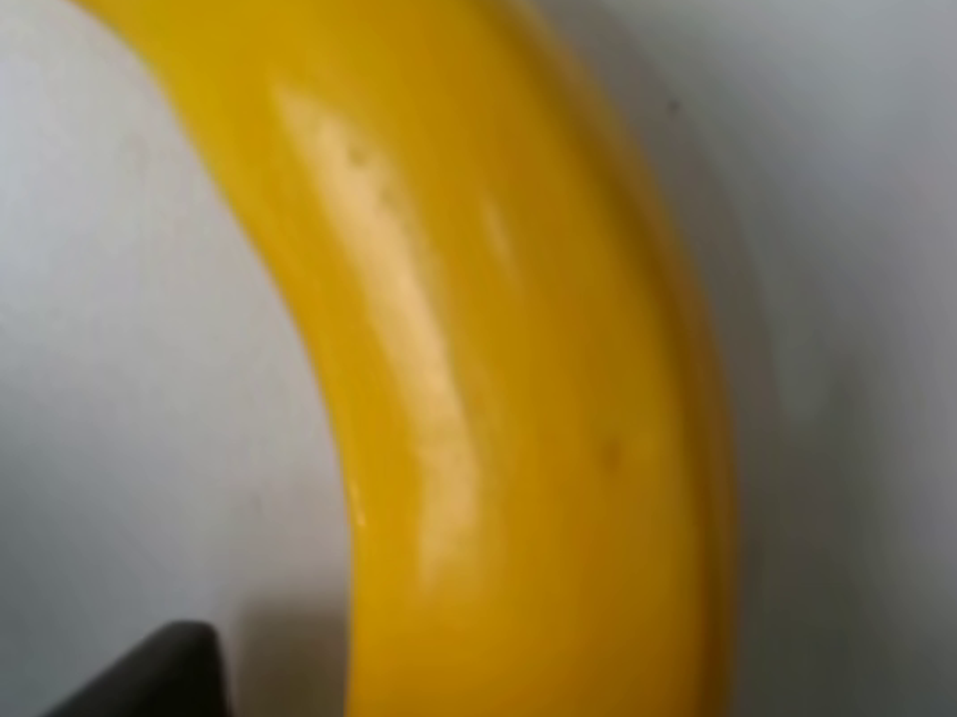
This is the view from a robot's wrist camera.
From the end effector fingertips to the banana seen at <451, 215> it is 5.7 centimeters.
